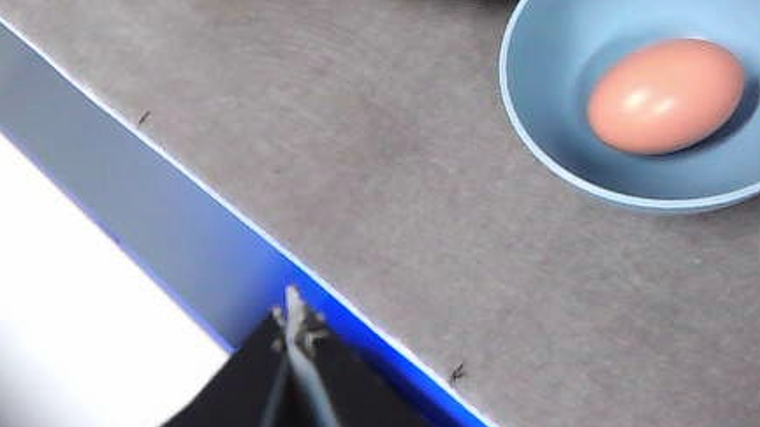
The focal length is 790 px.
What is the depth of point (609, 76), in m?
0.32
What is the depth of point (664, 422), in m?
0.30
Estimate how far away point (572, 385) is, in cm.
31.8
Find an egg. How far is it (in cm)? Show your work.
Position in the image: (669, 95)
Opposite edges: (642, 49), (690, 145)
Size in pixels = sqrt((690 - 642)^2 + (145 - 49)^2) = 107 px
Actual size: about 4.2 cm
Distance from the camera = focal length * actual size / size in pixels = 790 * 4.2 / 107 = 31.0 cm
